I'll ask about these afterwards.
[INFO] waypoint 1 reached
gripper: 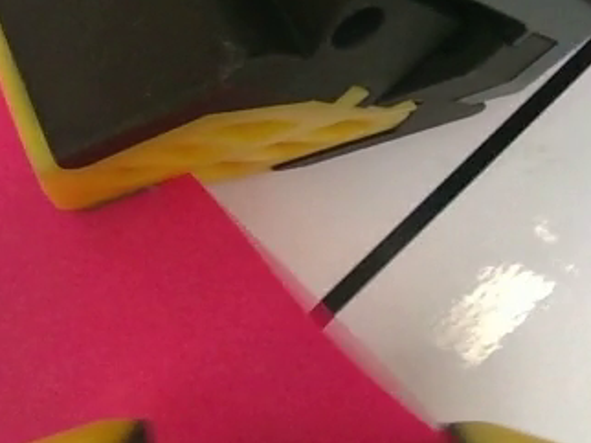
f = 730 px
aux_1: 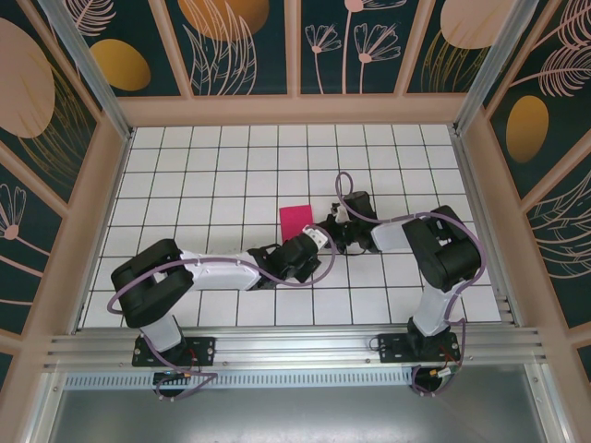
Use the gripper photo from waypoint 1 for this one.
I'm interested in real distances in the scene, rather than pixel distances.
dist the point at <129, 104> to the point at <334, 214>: 6.9 cm
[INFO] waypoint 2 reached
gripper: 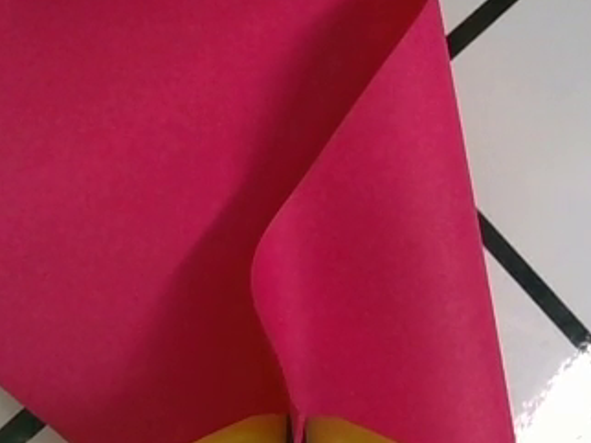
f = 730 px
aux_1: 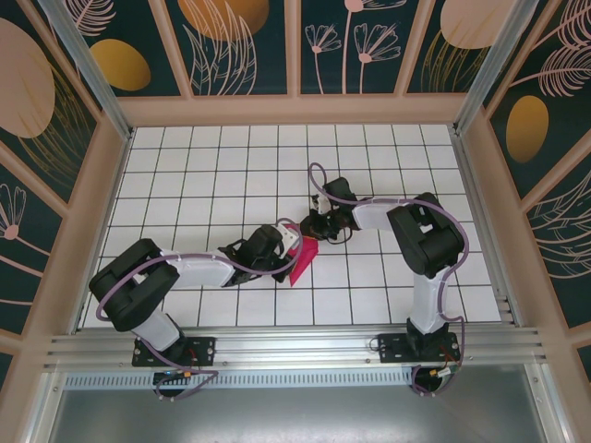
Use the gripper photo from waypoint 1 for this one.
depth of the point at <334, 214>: 14.2 cm
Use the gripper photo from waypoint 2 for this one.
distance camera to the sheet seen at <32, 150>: 10.7 cm
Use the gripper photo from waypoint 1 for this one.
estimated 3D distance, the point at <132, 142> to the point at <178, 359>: 5.6 cm
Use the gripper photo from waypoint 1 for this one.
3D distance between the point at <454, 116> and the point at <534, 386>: 5.0 cm
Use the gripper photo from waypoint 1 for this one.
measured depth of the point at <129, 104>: 7.8 cm
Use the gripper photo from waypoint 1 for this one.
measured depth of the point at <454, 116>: 13.3 cm
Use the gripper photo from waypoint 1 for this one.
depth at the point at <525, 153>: 14.1 cm
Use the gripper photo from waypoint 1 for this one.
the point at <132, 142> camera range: 8.5 cm
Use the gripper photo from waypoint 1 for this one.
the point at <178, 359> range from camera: 13.0 cm
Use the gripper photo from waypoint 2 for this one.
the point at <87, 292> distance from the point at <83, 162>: 1.9 cm
